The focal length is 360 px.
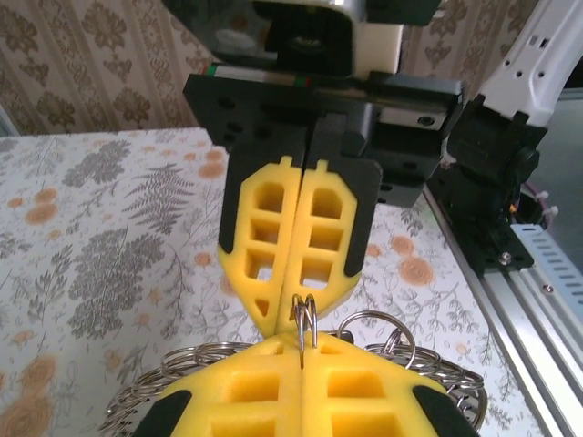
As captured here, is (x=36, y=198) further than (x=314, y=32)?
Yes

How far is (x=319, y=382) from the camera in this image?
0.066 m

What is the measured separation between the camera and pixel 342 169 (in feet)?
0.392

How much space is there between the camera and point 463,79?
679mm

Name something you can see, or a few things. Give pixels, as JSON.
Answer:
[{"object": "split ring", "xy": [303, 319]}]

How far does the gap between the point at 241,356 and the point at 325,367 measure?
0.019m

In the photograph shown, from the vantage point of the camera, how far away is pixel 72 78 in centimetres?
62.3

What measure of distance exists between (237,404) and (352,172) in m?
0.081

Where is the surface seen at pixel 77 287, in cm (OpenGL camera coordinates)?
(-24.5, -7.7, -39.7)

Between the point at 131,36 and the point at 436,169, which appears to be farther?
the point at 131,36

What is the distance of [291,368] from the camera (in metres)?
0.071

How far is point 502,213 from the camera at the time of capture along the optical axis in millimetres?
443

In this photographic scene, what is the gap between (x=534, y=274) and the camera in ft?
1.318

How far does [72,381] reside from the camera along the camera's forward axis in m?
0.322

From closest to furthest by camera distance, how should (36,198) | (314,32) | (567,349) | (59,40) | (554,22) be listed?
1. (314,32)
2. (554,22)
3. (567,349)
4. (36,198)
5. (59,40)

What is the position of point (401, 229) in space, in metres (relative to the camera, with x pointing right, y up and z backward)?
(0.136, -0.014, -0.454)

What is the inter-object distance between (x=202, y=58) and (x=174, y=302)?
1.432ft

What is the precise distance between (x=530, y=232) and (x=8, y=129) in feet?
2.929
